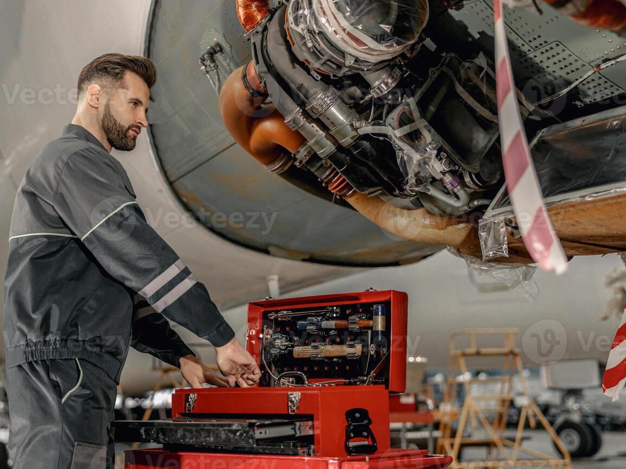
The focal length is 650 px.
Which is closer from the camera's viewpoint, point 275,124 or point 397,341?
point 397,341

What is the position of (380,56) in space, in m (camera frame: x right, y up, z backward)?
(0.18, 0.48, -1.77)

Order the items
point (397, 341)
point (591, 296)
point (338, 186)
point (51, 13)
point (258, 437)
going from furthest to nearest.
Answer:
1. point (591, 296)
2. point (51, 13)
3. point (338, 186)
4. point (397, 341)
5. point (258, 437)

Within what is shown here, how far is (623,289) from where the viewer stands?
18.8 ft

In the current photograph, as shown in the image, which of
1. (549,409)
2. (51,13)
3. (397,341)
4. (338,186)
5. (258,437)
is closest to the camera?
(258,437)

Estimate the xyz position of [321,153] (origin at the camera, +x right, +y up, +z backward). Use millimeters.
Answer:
(25, 256, -2053)

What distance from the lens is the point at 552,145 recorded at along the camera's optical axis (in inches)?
76.2

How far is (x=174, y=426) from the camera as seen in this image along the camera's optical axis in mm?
1674

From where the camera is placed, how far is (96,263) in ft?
5.59

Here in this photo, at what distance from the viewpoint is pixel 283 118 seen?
226 cm

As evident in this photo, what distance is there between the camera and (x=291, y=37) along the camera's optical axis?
6.15 ft

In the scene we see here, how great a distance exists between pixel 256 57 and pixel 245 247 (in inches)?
46.0

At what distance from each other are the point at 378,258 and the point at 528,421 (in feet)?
55.8

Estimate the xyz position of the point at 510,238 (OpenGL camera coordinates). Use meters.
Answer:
(0.61, -0.01, -2.03)

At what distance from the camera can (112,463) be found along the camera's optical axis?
1671mm

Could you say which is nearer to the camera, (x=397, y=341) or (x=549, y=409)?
(x=397, y=341)

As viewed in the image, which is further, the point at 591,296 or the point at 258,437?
the point at 591,296

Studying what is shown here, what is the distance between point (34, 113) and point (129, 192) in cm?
165

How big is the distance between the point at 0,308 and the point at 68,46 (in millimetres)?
2302

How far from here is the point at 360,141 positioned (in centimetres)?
204

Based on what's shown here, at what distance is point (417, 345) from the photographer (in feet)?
23.5

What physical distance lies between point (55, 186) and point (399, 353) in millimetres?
1021

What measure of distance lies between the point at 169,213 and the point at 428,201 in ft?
4.12
